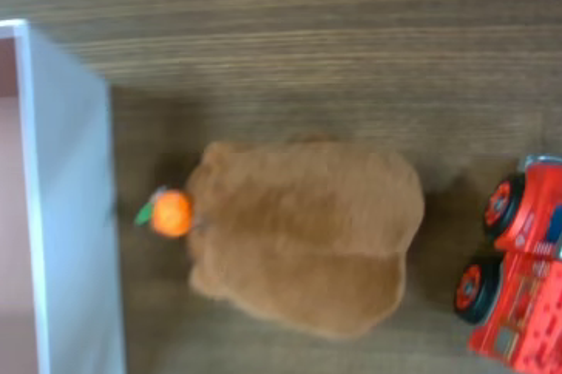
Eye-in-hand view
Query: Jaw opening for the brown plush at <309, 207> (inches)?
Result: 3.8
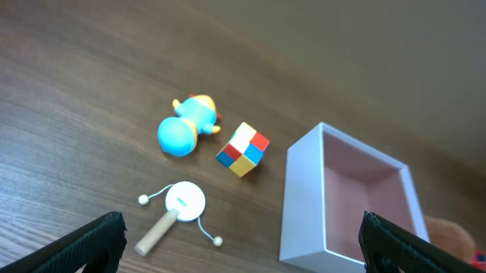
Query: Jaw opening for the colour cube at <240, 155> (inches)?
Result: 2.0
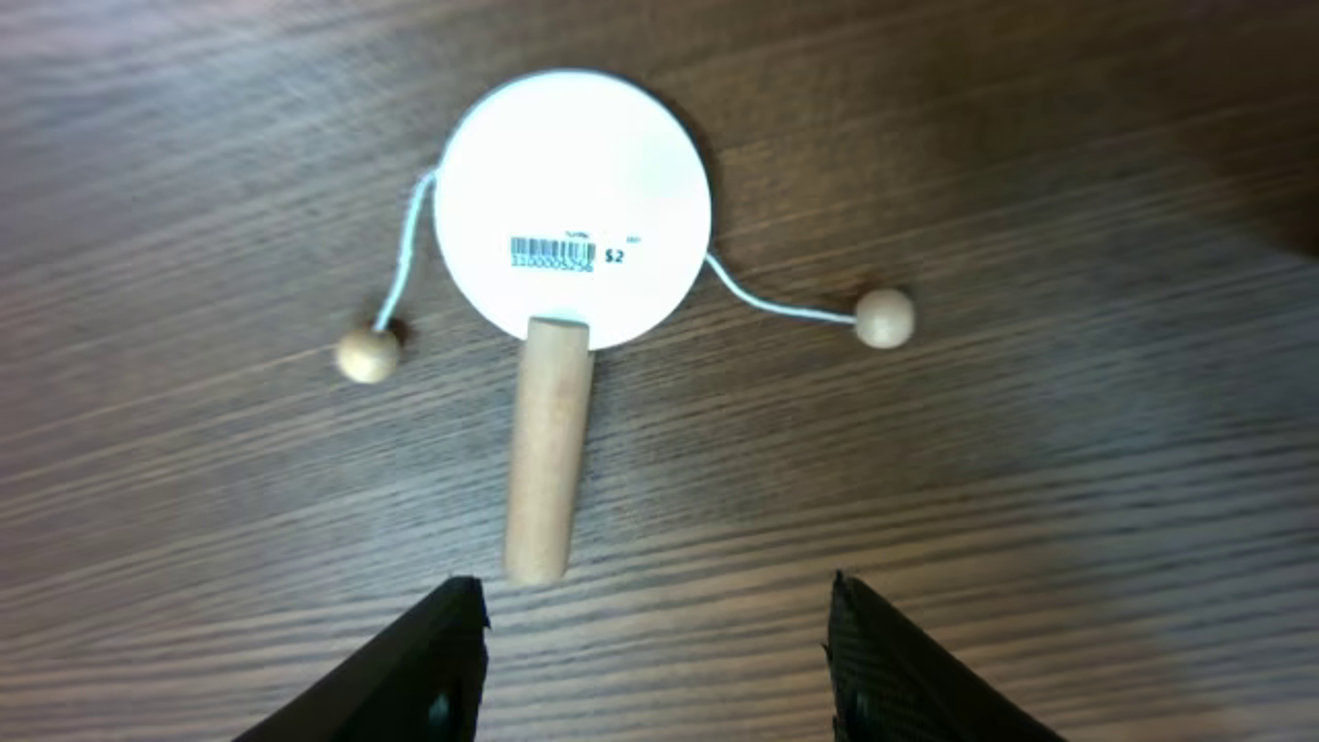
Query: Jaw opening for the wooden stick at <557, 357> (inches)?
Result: 0.5
